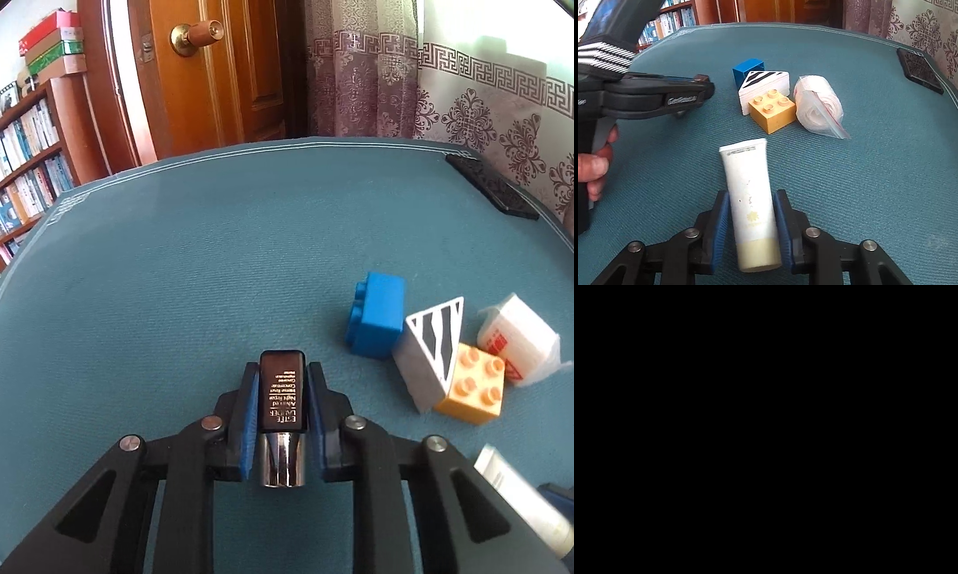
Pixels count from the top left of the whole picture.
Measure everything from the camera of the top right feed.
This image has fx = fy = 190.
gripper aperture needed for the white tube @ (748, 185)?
2.4 centimetres
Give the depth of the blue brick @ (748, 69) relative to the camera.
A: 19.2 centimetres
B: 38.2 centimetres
A
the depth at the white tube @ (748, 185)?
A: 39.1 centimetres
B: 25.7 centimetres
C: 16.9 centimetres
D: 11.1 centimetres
D
